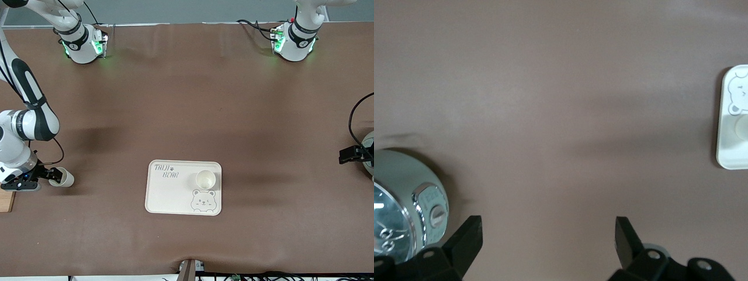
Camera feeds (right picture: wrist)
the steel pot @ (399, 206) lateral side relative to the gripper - Left
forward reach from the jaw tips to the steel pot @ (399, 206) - 19.1 centimeters
